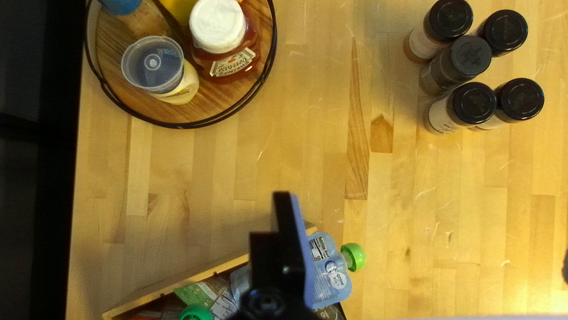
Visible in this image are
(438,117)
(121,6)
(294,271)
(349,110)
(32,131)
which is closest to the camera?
(294,271)

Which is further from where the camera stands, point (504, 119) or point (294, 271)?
point (504, 119)

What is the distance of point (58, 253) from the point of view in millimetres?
863

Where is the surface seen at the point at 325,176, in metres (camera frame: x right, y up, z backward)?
(0.052, -0.021, -0.643)

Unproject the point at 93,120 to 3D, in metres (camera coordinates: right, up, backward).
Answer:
(-0.254, 0.053, -0.640)

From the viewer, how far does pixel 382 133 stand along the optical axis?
2.123 feet

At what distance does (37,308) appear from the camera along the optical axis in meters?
0.822

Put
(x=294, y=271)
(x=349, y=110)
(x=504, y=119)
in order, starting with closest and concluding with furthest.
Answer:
(x=294, y=271) < (x=504, y=119) < (x=349, y=110)

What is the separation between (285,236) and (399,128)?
548 mm

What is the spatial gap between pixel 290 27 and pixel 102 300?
0.434 metres

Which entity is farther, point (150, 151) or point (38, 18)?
point (38, 18)

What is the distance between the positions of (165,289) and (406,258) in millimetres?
303

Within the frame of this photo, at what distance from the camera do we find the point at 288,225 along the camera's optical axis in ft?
0.417

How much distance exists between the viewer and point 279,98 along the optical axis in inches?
25.48

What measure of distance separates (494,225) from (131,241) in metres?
0.459

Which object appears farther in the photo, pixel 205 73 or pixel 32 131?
pixel 32 131

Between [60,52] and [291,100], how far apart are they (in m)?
0.488

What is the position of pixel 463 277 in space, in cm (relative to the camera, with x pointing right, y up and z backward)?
(22.1, -14.6, -63.8)

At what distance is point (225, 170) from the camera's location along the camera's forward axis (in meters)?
0.640

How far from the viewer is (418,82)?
0.652 meters

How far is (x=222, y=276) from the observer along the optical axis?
0.581 metres

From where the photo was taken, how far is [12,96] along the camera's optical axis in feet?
2.492

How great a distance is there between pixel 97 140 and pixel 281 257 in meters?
0.579
